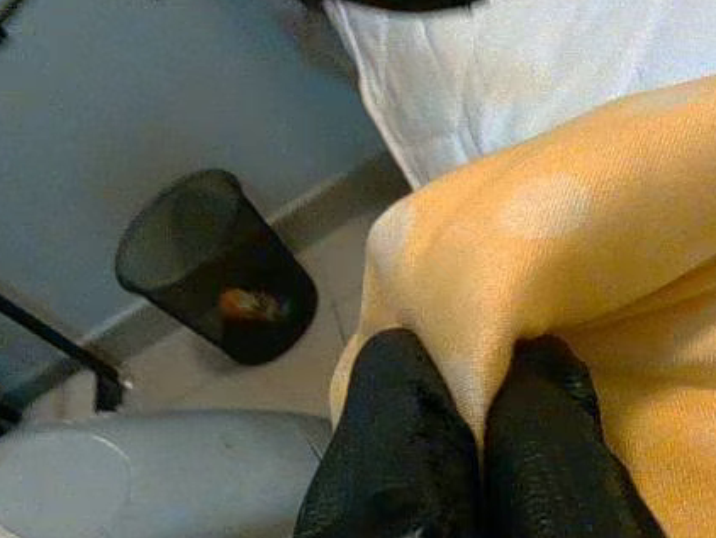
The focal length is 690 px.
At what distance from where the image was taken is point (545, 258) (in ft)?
0.248

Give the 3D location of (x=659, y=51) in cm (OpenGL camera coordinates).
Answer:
(13.6, 9.8, -30.7)

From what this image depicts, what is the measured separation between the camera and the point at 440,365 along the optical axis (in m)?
0.074

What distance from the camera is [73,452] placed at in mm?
297

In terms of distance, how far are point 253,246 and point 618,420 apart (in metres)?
1.090

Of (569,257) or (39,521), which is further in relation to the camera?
(39,521)

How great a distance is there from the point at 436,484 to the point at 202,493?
0.271 m

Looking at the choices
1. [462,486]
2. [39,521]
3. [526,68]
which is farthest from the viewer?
[526,68]

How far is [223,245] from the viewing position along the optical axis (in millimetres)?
1106

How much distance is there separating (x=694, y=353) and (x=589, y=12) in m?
0.304

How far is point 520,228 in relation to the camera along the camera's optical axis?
7.7 cm

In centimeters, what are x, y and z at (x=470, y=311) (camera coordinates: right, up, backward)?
(1.2, -0.5, -7.3)

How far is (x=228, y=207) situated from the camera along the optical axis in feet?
3.838

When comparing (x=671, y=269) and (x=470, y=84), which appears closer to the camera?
(x=671, y=269)

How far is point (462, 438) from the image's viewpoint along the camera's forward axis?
6.8 cm

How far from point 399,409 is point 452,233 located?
2.3 cm

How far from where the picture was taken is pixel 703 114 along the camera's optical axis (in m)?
0.084

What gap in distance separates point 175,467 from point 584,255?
0.887ft

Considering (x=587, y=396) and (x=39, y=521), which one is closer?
(x=587, y=396)

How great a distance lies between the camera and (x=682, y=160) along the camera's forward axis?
8.3cm

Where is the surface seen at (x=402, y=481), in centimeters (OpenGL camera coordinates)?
(0.4, -1.9, -6.1)

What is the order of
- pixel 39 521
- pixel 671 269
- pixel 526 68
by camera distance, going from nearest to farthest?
pixel 671 269, pixel 39 521, pixel 526 68

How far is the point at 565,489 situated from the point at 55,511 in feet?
0.886
